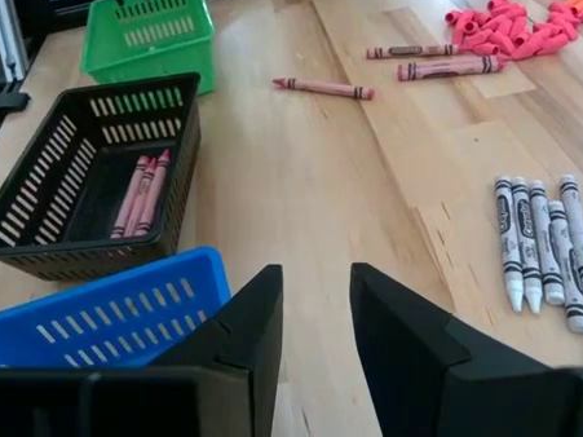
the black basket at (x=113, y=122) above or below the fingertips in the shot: above
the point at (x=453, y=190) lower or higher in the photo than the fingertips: higher
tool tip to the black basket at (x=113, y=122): 28.0 centimeters
